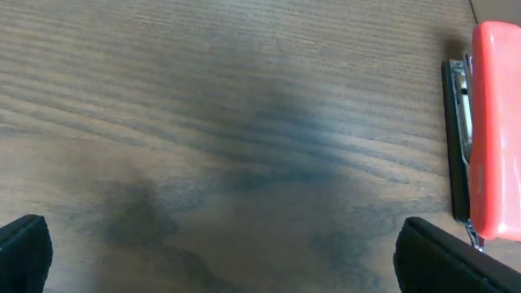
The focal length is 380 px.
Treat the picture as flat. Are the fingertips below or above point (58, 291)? Above.
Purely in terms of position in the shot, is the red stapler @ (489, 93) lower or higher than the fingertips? Higher.
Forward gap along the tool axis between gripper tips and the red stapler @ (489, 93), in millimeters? Approx. 79 millimeters.
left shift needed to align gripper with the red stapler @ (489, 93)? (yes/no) No.
